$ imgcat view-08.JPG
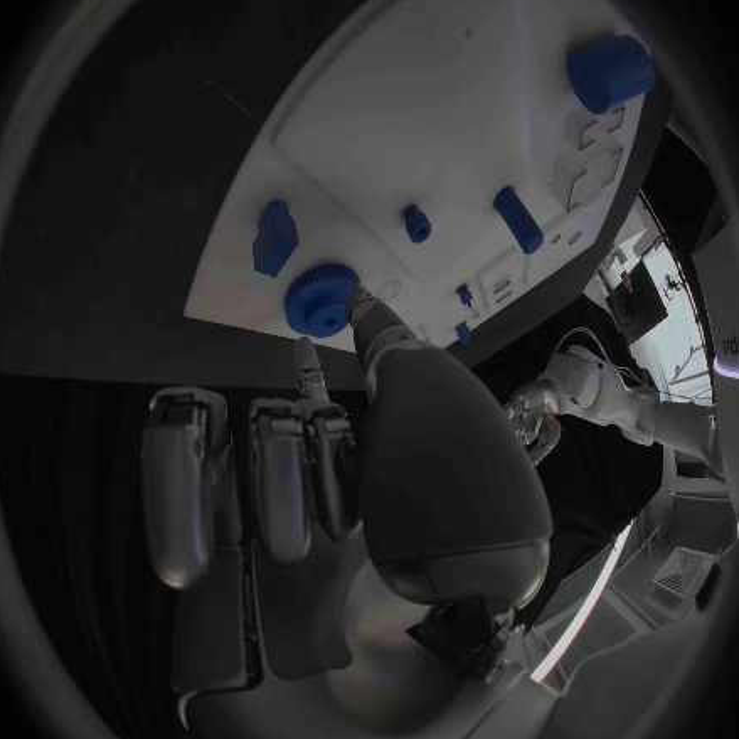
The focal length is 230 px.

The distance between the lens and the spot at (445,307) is 0.270 meters.
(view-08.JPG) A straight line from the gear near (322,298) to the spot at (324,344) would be 0.089 meters long.
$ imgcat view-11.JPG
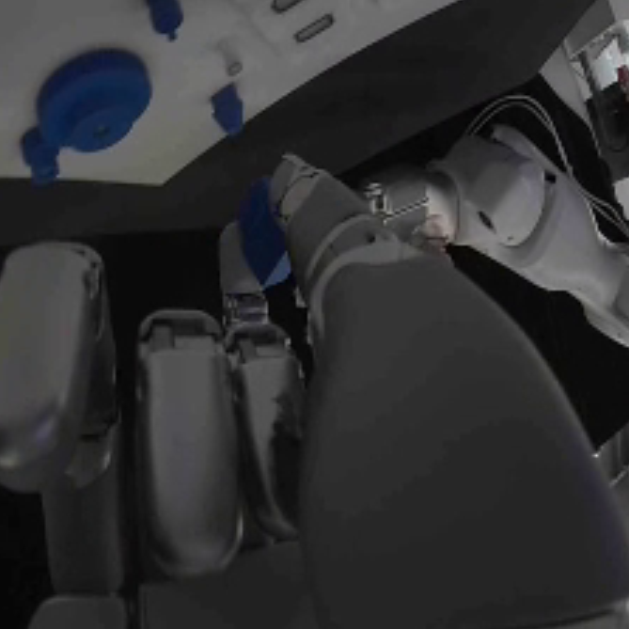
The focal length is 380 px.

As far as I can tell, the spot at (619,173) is 1.337 meters from the camera.
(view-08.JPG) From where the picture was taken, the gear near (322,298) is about 0.150 meters away.
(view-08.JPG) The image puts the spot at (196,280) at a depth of 0.110 meters.
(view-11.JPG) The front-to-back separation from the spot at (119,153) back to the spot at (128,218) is 0.132 meters.
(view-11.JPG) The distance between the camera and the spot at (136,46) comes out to 0.162 meters.
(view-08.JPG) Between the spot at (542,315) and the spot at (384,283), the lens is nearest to the spot at (384,283).
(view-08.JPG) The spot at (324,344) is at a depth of 0.235 meters.
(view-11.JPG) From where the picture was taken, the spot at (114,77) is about 0.161 meters away.
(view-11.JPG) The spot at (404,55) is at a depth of 0.312 meters.
